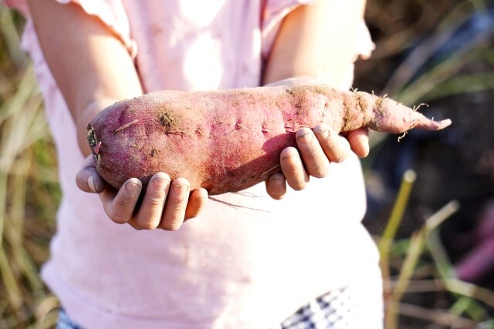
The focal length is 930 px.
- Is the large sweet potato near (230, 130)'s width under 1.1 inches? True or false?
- false
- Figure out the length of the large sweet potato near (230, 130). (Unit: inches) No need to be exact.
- 10 inches
